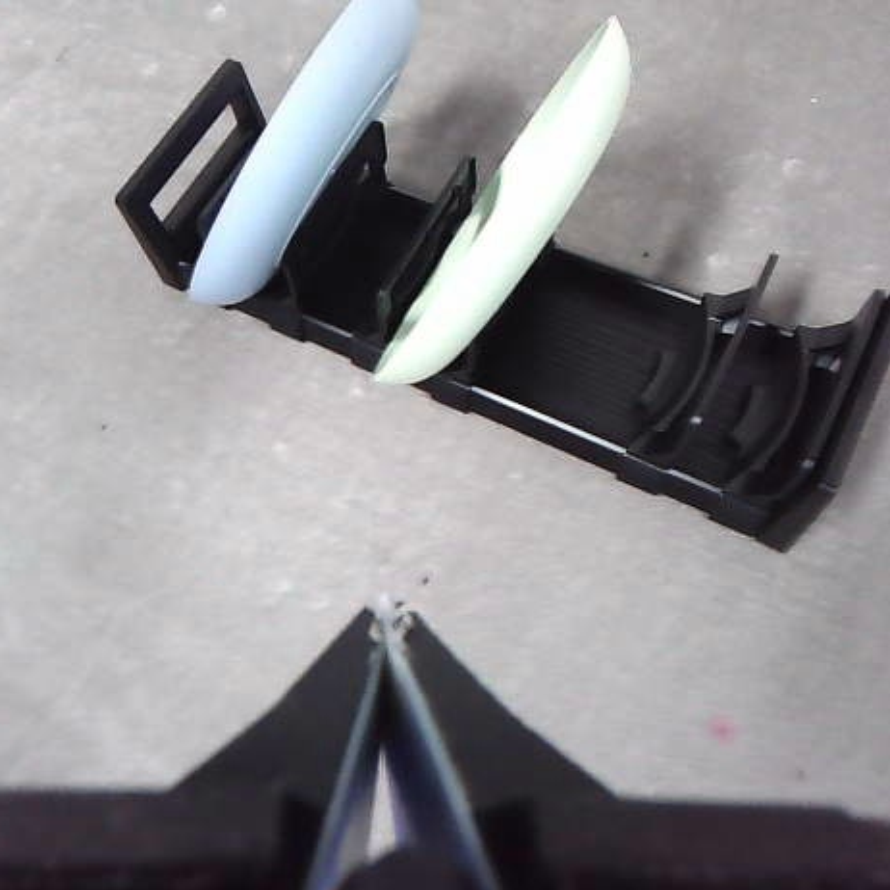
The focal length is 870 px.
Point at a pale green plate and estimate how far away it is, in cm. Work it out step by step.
Pixel: (515, 203)
Edges: (407, 382), (627, 44)
Apparent span = √((627 − 407)² + (382 − 44)²) = 403 px
Physical span ≈ 16.4 cm
Depth = focal length × physical span / apparent span = 870 × 16.4 / 403 = 35.4 cm
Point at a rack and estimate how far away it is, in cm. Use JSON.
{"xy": [592, 386], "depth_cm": 48.2}
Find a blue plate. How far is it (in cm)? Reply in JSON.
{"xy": [305, 145], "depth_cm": 38.3}
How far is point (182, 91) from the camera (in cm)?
62.3
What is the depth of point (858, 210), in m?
0.52
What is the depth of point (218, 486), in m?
0.49
